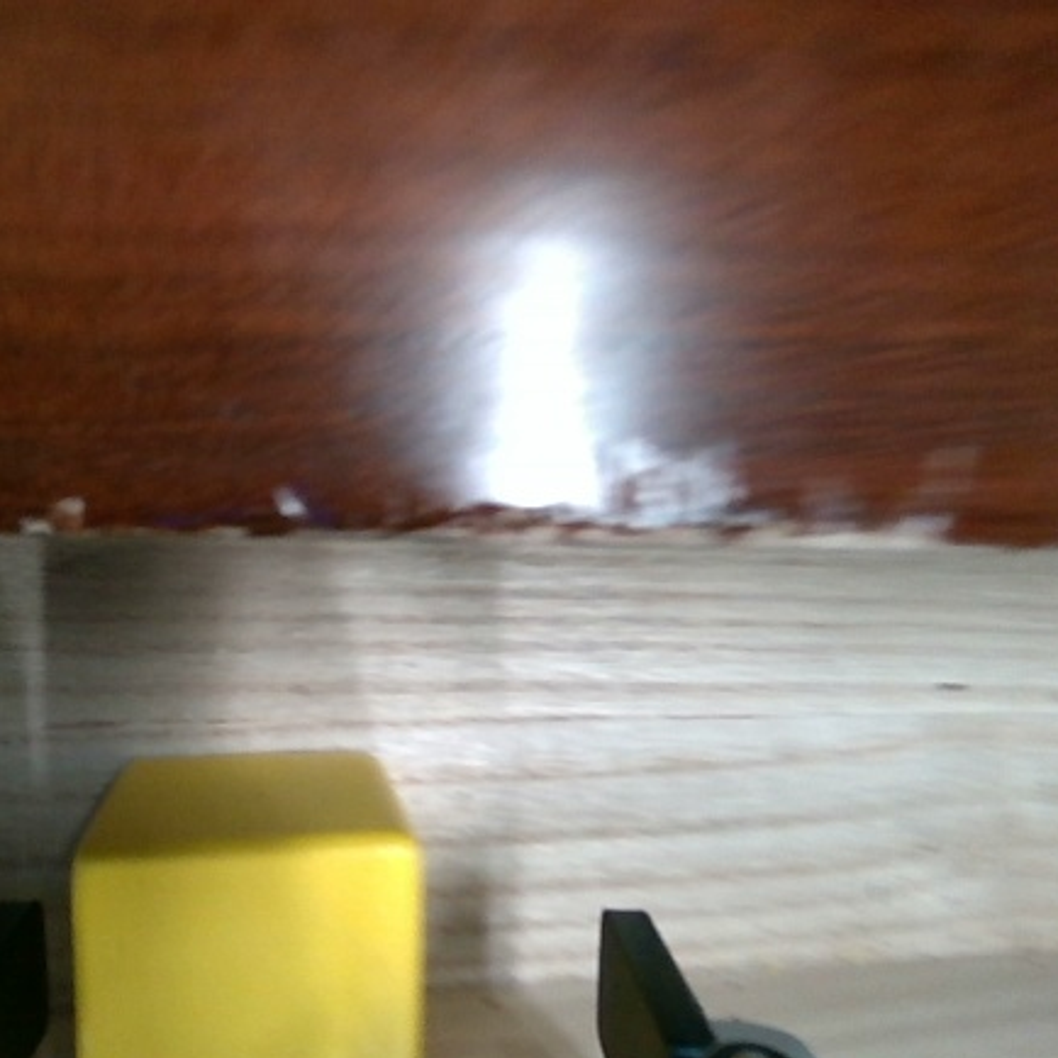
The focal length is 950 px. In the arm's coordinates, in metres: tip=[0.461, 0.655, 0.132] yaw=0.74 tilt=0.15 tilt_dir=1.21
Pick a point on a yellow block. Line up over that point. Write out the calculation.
Yellow block: pixel (249, 903)
Where the gripper would land: (331, 932)
Offset right in the image ~ -0.014 m
Offset up in the image ~ 0.019 m
Image right, in the arm's axes = (cos(yaw), sin(yaw)) = (cos(0.74), sin(0.74)) = (0.738, 0.674)
Image up, in the arm's axes = (-sin(yaw), cos(yaw)) = (-0.674, 0.738)
Move = offset right * image right + offset up * image up = -0.014 * (0.738, 0.674) + 0.019 * (-0.674, 0.738) = (-0.023, 0.005) m
New position = tip + move = (0.461, 0.655) + (-0.023, 0.005) = (0.438, 0.660) m
Length of the move = sqrt((-0.023)**2 + 0.005**2) = 0.024 m
Lined up before the move (within 0.02 m)? 0.024 >= 0.02, so no
